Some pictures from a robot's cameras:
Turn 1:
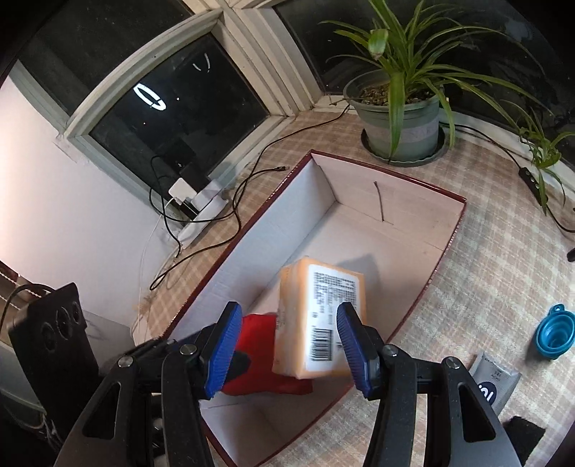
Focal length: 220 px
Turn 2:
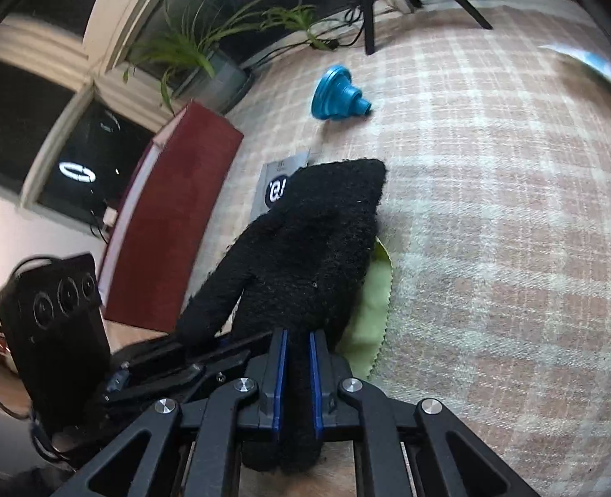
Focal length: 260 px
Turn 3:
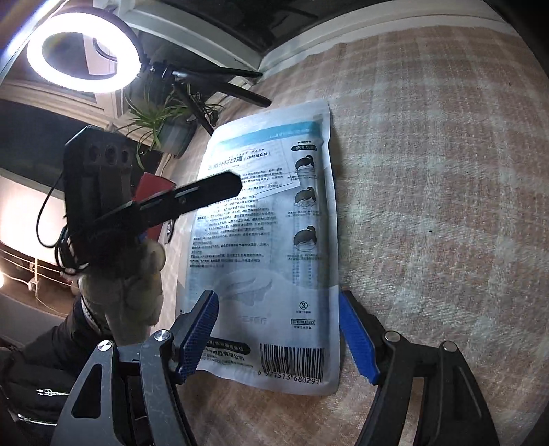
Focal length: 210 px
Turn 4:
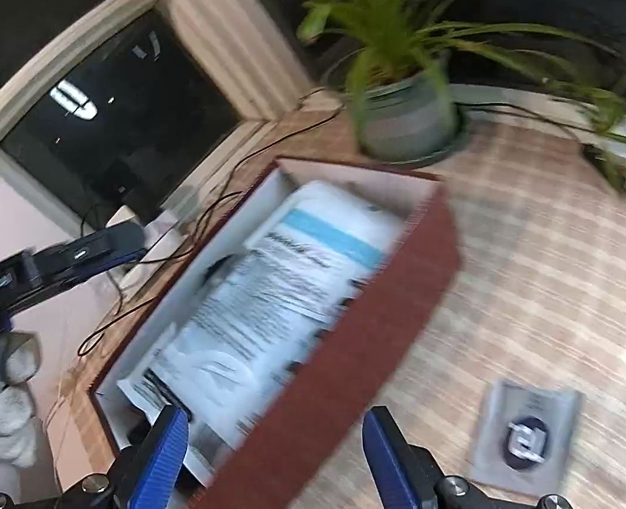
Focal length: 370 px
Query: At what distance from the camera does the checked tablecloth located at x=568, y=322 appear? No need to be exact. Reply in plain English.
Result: The distance from the camera to the checked tablecloth located at x=568, y=322 is 23 cm.
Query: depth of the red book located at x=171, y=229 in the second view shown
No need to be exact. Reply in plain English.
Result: The range from the camera to the red book located at x=171, y=229 in the second view shown is 29 cm.
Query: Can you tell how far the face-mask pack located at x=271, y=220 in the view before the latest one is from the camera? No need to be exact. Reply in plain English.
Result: The distance between the camera and the face-mask pack located at x=271, y=220 in the view before the latest one comes out to 14 cm.
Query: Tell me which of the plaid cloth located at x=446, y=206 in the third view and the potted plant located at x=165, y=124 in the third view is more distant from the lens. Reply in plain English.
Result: For the plaid cloth located at x=446, y=206 in the third view versus the potted plant located at x=165, y=124 in the third view, the deeper object is the potted plant.
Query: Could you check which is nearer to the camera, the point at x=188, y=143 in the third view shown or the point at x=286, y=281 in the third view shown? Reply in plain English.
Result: Of the point at x=188, y=143 in the third view shown and the point at x=286, y=281 in the third view shown, the one in front from the camera's view is the point at x=286, y=281 in the third view shown.
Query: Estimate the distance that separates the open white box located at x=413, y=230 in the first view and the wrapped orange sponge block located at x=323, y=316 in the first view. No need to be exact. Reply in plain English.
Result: The straight-line distance between the open white box located at x=413, y=230 in the first view and the wrapped orange sponge block located at x=323, y=316 in the first view is 15 cm.
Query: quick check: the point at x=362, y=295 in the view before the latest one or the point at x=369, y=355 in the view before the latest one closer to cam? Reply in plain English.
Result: For the point at x=362, y=295 in the view before the latest one versus the point at x=369, y=355 in the view before the latest one, closer to the camera is the point at x=369, y=355 in the view before the latest one.
